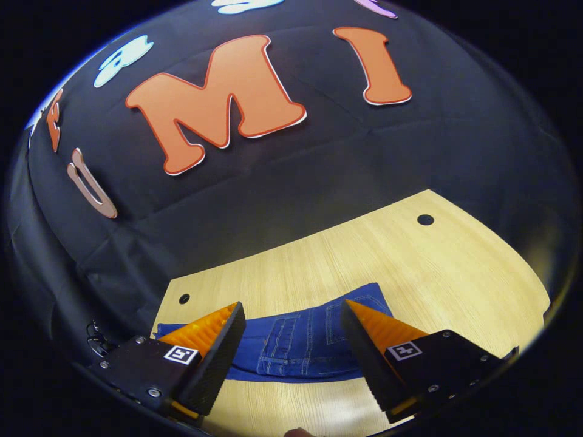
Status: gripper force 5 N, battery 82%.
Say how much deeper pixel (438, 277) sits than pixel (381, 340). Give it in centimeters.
24.4 centimeters
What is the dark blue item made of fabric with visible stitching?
Folded denim, likely jeans
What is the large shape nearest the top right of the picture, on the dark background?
An orange letter I
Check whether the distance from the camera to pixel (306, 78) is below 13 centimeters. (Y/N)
N
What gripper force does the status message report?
5 N
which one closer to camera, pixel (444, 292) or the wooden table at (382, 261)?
Pixel (444, 292)
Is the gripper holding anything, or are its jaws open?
The jaws are open, and nothing appears to be gripped between them.
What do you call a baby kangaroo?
A joey
